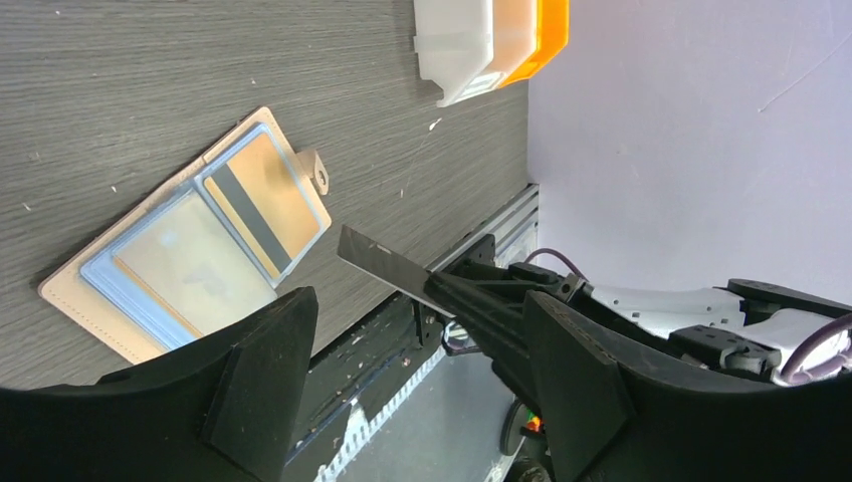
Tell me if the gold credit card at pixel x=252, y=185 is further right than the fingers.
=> no
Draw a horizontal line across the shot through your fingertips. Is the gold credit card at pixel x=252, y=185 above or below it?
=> above
